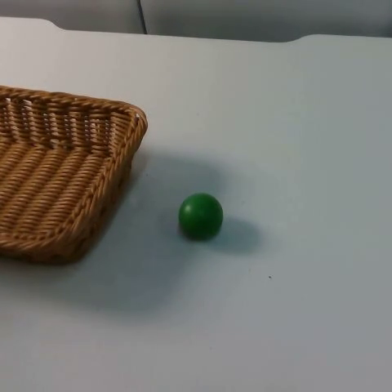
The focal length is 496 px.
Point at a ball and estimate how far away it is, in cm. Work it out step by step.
Pixel: (202, 215)
Edge pixels: (200, 193), (200, 241)
Size in the image = 241 - 193 = 48 px
True size ≈ 4.7 cm
Depth = focal length * true size / size in the image = 496 * 4.7 / 48 = 48.6 cm
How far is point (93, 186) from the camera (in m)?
0.47
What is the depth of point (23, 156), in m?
0.57
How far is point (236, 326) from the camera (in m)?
0.43
